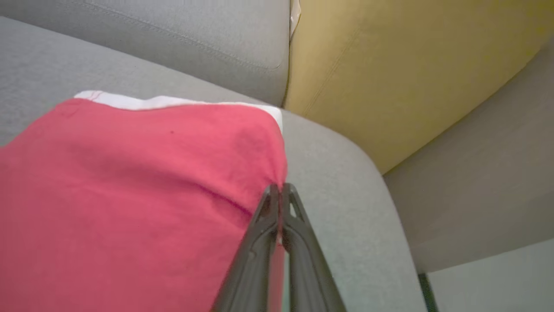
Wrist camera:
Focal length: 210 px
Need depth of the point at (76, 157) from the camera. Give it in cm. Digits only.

14.1

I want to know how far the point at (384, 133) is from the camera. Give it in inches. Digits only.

16.5

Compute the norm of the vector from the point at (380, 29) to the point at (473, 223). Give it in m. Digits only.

0.367

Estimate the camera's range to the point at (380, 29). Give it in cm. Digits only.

29.3

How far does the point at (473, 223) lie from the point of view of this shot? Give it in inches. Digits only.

14.6

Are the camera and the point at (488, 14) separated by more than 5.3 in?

yep

